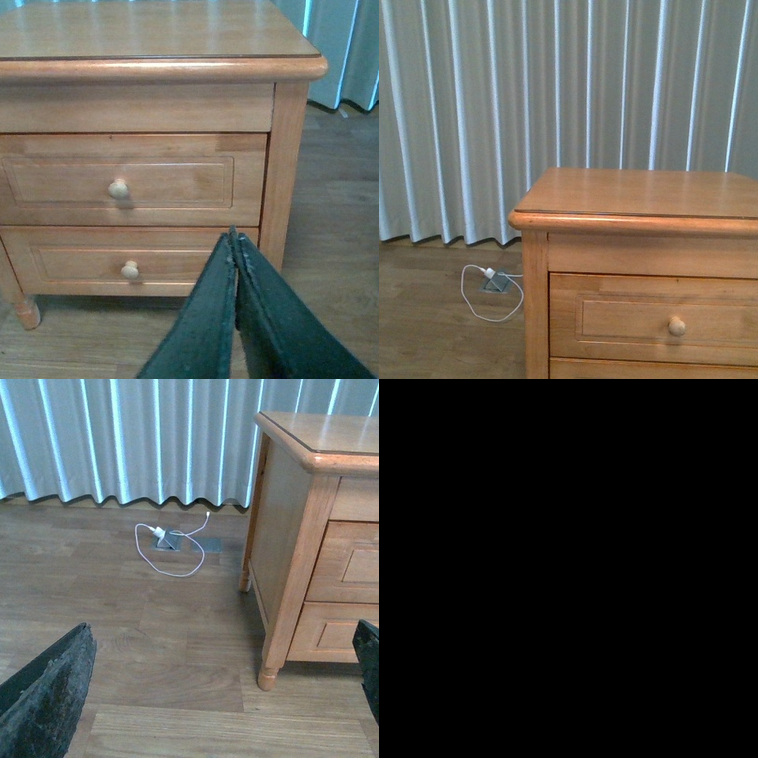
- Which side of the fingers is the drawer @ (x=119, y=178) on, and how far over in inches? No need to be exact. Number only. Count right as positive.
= -4
